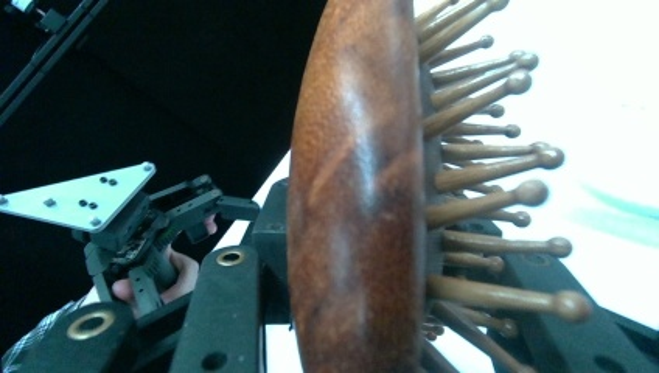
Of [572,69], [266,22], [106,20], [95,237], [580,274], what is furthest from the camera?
[266,22]

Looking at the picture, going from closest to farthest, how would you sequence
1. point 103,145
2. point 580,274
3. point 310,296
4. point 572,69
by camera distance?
point 310,296, point 580,274, point 572,69, point 103,145

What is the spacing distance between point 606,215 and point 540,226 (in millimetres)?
39

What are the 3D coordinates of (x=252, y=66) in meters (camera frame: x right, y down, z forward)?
(-0.257, -0.413, 1.144)

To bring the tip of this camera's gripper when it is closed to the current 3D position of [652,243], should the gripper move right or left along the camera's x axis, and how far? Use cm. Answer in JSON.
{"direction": "right", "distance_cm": 18.2}

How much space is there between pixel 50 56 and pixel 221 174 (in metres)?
0.573

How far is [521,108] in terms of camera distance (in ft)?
0.997

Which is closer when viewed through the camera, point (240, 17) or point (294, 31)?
point (240, 17)

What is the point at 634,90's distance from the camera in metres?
0.248

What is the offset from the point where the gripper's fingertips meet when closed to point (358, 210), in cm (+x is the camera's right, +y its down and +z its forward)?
(-0.4, -0.5, -6.0)

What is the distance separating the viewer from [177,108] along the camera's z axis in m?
1.076

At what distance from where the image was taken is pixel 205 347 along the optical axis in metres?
0.054

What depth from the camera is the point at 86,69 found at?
0.917 meters

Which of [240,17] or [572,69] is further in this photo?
[240,17]

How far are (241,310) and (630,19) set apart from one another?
38.6 cm

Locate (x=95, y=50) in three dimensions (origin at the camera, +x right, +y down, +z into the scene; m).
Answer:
(-0.630, -0.371, 0.907)

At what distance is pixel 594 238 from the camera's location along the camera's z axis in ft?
0.711

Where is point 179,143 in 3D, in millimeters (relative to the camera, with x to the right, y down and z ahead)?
(-495, -146, 1122)

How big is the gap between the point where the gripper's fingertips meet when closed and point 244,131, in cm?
116.6

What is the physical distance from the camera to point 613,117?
0.813ft

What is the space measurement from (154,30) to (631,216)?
111.8cm

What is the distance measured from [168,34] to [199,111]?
23.9 centimetres

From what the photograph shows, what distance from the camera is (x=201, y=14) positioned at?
1005 mm

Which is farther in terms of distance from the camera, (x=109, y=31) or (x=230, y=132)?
(x=230, y=132)

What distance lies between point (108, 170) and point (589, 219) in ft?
3.906

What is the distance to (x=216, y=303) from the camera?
63 mm

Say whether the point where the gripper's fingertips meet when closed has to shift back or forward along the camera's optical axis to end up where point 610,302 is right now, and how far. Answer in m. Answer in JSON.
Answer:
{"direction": "forward", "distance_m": 0.084}
